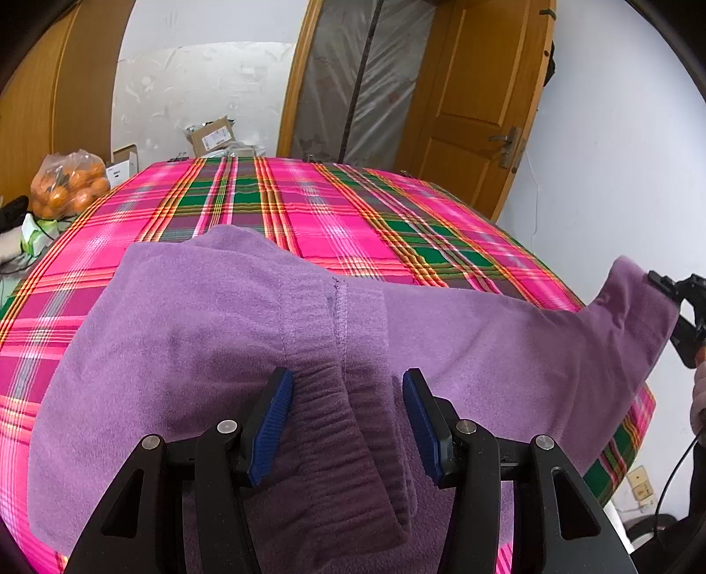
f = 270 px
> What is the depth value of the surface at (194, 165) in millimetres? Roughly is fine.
The surface at (194, 165) sits 445 millimeters from the camera.
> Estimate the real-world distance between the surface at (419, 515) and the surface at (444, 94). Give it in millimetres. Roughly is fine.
Measured point to point, the surface at (419, 515) and the surface at (444, 94) are 1689 millimeters apart.
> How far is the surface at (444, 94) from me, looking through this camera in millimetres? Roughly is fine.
The surface at (444, 94) has a depth from the camera of 1112 millimeters.
